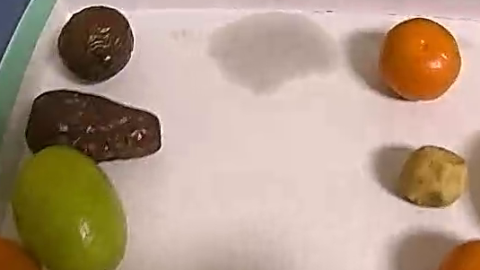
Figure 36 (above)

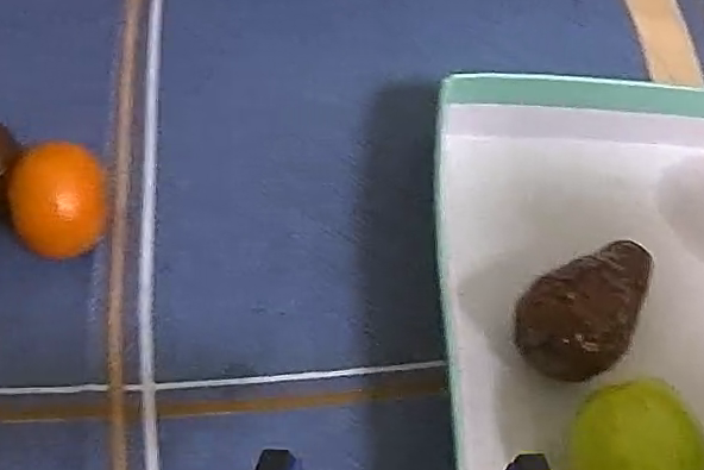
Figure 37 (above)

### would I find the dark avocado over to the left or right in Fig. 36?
left

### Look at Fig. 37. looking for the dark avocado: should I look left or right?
right

